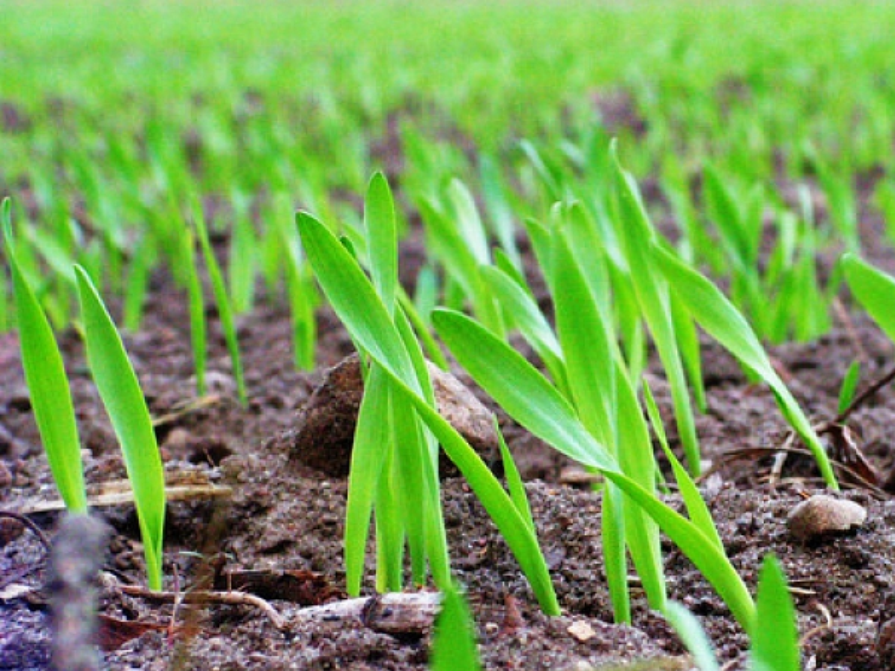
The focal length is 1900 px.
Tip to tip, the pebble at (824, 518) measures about 1.8cm.
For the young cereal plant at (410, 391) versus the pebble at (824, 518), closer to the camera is the young cereal plant.
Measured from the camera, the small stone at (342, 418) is 48.0cm away.
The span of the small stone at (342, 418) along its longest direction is 4.8cm.
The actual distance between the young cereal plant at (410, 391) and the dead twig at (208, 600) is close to 8.1cm.
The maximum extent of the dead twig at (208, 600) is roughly 3.9cm.
